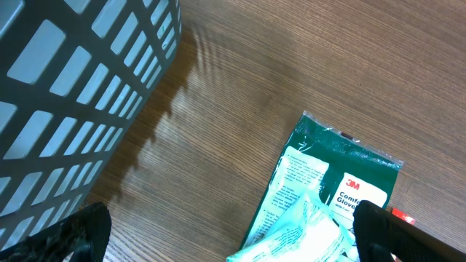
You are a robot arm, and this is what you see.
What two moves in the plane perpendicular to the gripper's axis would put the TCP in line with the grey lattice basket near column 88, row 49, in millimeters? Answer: left 74 mm; up 57 mm
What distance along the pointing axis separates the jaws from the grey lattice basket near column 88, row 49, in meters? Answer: about 0.055 m
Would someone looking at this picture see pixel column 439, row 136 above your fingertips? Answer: yes
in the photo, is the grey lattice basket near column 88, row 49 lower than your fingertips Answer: no
